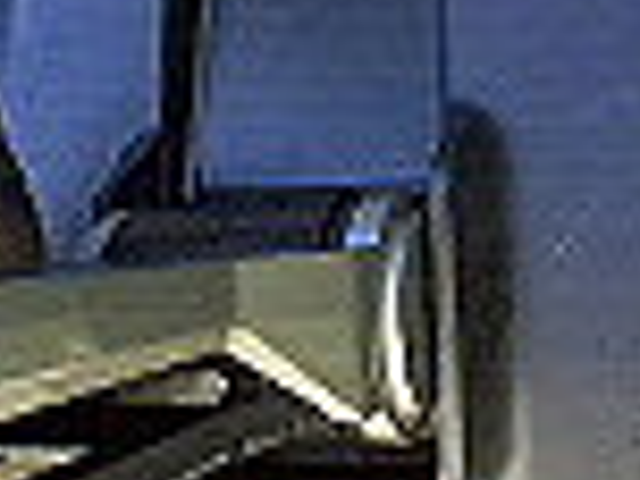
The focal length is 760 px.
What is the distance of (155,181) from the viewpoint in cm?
50.2

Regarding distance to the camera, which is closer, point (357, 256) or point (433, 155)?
point (357, 256)

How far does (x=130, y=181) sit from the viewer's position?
51.0 cm

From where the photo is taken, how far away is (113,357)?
217mm

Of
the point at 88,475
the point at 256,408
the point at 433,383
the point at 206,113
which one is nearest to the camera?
the point at 88,475

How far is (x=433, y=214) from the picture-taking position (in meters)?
0.371

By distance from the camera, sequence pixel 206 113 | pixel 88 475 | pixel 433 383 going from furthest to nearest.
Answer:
1. pixel 206 113
2. pixel 433 383
3. pixel 88 475

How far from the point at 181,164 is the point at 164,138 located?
0.021 m

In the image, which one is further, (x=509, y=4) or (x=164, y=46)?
(x=164, y=46)

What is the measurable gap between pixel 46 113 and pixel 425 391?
32.9cm

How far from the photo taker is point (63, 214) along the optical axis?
52.9 centimetres

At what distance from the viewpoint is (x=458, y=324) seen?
38.6 cm

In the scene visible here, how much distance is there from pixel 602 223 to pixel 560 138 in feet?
0.159

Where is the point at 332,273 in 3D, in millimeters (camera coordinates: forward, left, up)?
(311, -6, -14)

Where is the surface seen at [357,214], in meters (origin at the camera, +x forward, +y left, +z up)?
(0.348, -0.018, 0.011)

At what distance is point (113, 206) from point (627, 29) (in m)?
0.329

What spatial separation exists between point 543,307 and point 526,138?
0.088 m

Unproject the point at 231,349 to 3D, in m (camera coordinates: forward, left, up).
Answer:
(0.270, 0.030, -0.038)

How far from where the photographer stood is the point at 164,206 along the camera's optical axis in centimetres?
49.5

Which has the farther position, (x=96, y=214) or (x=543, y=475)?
(x=96, y=214)

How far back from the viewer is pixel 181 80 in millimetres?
502

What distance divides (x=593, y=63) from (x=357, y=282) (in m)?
0.173

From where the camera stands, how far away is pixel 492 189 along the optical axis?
1.274 ft
